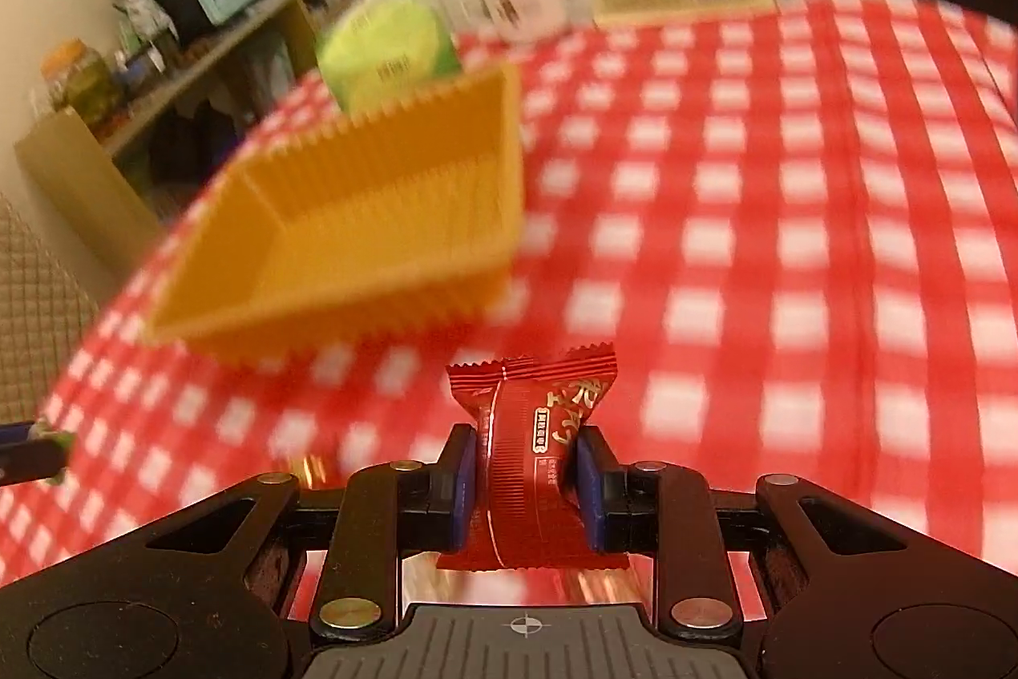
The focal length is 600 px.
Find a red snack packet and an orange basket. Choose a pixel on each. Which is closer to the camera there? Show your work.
Red snack packet: at (528, 406), depth ≈ 13.2 cm
Orange basket: at (381, 221), depth ≈ 45.3 cm
Comparison: 13.2 < 45.3
Closer: red snack packet
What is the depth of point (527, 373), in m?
0.141
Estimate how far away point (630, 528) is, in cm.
9.1
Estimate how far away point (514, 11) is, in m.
0.562
